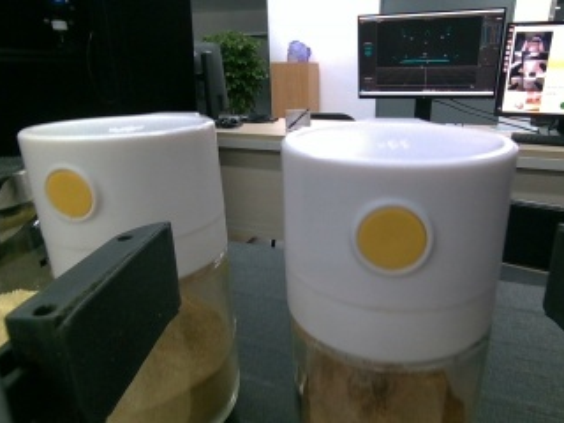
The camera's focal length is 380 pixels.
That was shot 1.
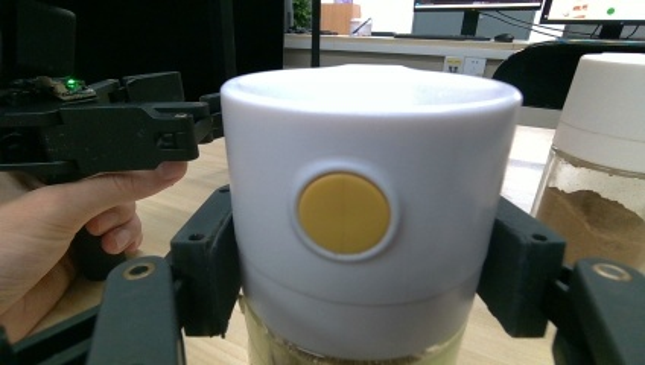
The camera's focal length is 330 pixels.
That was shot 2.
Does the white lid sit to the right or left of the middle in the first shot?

left

